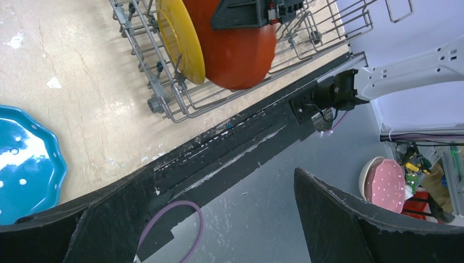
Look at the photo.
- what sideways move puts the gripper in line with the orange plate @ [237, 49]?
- About 1.0 cm right.
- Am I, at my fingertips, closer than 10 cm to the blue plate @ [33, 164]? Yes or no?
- no
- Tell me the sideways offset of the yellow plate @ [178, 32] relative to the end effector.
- It's 6.7 cm left.
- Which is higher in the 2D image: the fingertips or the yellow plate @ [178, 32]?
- The yellow plate @ [178, 32] is higher in the 2D image.
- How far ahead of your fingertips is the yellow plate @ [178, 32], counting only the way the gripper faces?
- About 22.0 cm.
